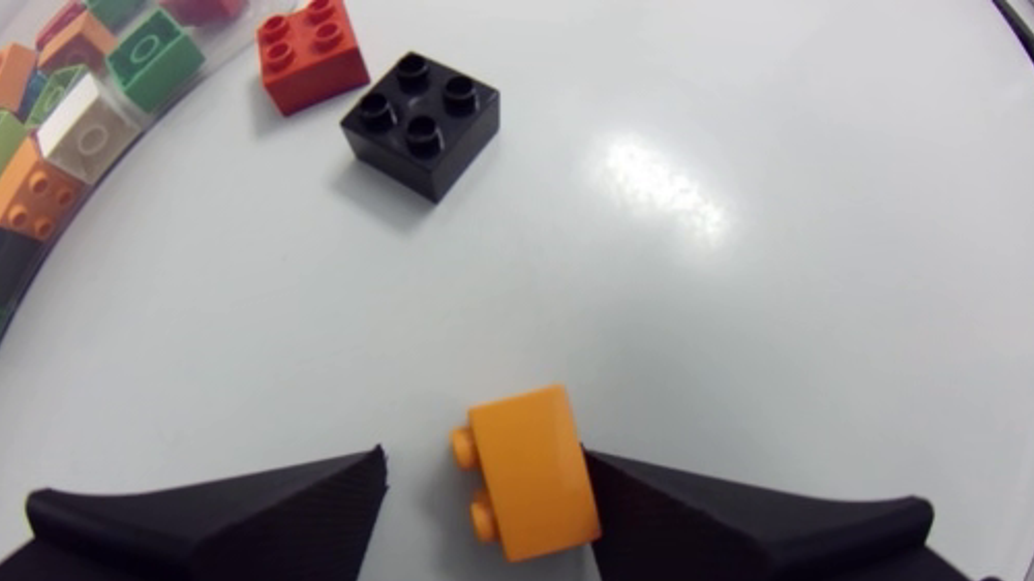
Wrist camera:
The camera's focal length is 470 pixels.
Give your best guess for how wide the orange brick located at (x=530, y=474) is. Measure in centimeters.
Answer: 2.0 cm
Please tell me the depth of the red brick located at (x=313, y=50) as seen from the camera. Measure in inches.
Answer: 4.6 in
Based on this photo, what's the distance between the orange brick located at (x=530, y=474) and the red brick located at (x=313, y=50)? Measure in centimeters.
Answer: 13.3 cm
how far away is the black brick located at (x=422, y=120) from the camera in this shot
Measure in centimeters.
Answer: 10.9 cm
